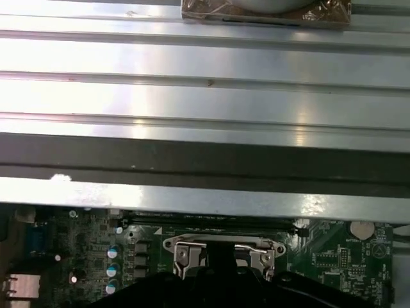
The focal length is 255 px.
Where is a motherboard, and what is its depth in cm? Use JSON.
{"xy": [333, 257], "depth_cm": 21.3}
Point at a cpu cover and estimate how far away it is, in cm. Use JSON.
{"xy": [186, 253], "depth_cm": 20.7}
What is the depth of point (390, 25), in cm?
24.7
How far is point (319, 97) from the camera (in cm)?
24.3
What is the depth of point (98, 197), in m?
0.066
